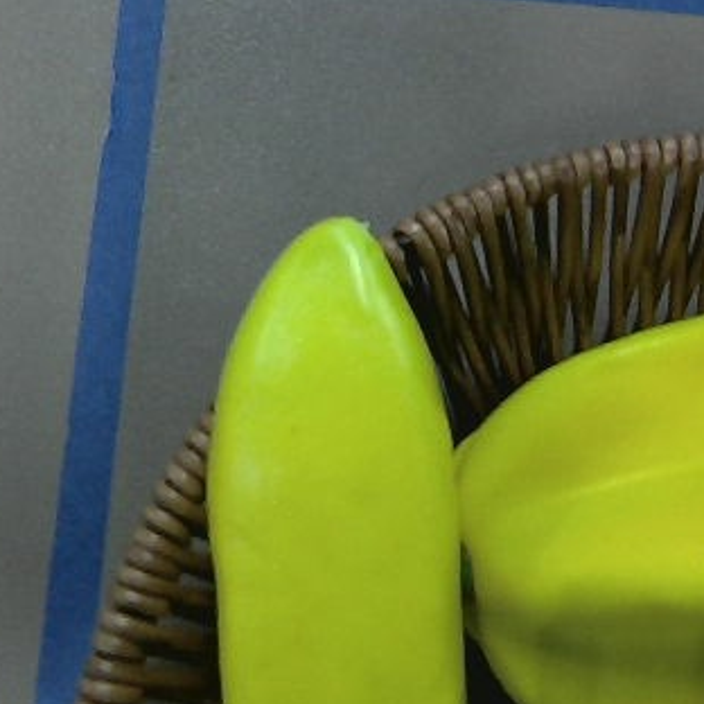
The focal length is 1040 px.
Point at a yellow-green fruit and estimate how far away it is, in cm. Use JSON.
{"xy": [332, 463], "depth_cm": 13.7}
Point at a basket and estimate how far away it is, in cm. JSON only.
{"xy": [578, 249], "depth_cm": 18.5}
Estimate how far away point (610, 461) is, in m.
0.142
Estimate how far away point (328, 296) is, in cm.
14.6
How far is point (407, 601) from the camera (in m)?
0.131
